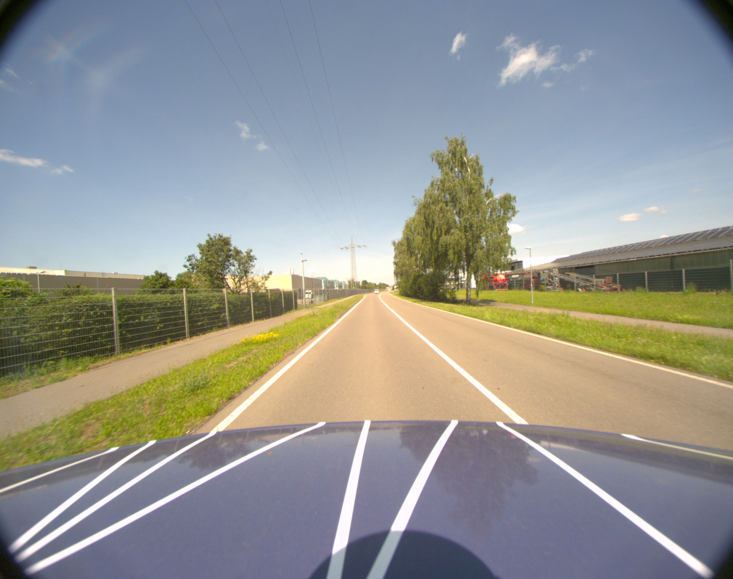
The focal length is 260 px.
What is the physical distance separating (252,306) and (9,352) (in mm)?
9121

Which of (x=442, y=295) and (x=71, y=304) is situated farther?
(x=442, y=295)

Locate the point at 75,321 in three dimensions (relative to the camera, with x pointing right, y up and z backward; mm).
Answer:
(-7829, -763, -6892)

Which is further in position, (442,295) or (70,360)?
(442,295)

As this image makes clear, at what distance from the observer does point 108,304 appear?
7789mm

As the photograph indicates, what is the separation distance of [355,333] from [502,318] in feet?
20.9

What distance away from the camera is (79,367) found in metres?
6.26

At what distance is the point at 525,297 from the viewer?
28.1 meters

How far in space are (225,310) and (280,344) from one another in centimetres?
696

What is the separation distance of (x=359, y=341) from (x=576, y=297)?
2594 centimetres

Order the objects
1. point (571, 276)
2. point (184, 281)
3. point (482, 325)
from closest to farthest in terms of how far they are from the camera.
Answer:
point (482, 325) < point (571, 276) < point (184, 281)

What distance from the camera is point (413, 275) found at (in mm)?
41930

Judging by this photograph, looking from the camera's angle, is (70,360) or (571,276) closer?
(70,360)

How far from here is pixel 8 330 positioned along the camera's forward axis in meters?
5.86

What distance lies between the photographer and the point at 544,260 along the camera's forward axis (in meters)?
58.2

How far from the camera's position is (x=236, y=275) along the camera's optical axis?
16.3 meters

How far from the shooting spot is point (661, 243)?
34.3m

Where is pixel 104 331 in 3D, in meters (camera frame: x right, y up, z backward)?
(-7.68, -1.15, -7.51)

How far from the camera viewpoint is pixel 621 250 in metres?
39.7

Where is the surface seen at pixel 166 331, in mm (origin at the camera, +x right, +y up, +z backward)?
(-7515, -1465, -9626)

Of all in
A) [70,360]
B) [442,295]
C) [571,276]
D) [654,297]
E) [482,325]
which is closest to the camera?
[70,360]

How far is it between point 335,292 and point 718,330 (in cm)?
3942

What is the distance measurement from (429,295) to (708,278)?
22918 millimetres
